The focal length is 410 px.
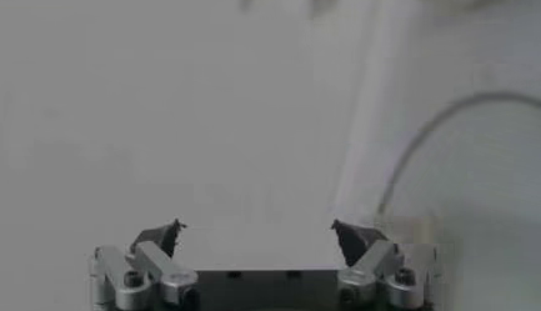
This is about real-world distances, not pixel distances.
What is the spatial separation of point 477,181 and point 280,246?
0.361 meters

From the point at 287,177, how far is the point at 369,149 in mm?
159

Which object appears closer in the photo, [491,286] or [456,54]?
[491,286]

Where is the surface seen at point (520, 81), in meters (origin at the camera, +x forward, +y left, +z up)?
(0.248, -0.144, 0.043)

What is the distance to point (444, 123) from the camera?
313mm

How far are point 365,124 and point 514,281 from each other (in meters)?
0.267

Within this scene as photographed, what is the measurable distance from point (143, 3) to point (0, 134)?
0.847ft

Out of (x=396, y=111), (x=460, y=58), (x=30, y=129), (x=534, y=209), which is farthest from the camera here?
(x=30, y=129)

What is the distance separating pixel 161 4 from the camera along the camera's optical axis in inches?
20.96

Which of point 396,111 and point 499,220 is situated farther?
point 396,111

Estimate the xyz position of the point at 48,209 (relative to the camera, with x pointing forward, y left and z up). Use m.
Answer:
(0.537, 0.303, -0.073)

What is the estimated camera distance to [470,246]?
26.5cm

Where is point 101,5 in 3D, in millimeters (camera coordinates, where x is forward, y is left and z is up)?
(523, 226, 200)

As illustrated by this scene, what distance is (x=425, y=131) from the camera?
0.336 m

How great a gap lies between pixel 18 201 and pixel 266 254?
0.349 m

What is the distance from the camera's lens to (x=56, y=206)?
538 mm

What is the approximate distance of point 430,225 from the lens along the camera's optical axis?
1.008 ft

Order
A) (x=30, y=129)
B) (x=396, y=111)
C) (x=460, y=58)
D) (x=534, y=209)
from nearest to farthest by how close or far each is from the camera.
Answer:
(x=534, y=209), (x=460, y=58), (x=396, y=111), (x=30, y=129)

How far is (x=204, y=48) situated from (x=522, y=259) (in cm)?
43.0

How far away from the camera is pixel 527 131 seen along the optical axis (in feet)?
0.785

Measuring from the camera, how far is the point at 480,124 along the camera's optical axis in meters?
0.275

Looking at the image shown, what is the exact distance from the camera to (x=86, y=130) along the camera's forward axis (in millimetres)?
532

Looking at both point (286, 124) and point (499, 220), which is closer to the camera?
point (499, 220)
